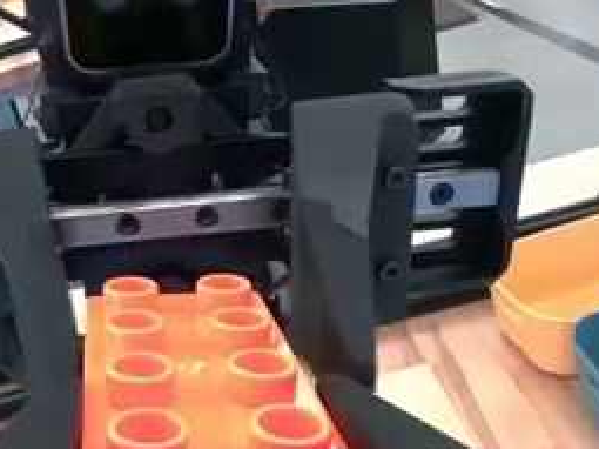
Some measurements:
Q: Can you tell how far the point at (236, 125) is from the camera?
A: 201 mm
Q: Give the range difference of the point at (391, 57) relative to the point at (212, 344).
A: 2367 mm
Q: How far is the point at (447, 386) from me, looking through this camera?
A: 581 mm
Q: Find the depth of the point at (426, 111).
A: 219 mm
Q: What's the distance between the point at (391, 57) and the point at (522, 24)?
A: 1457 mm
Q: What's the camera depth reading for the point at (191, 433)?
A: 86 mm
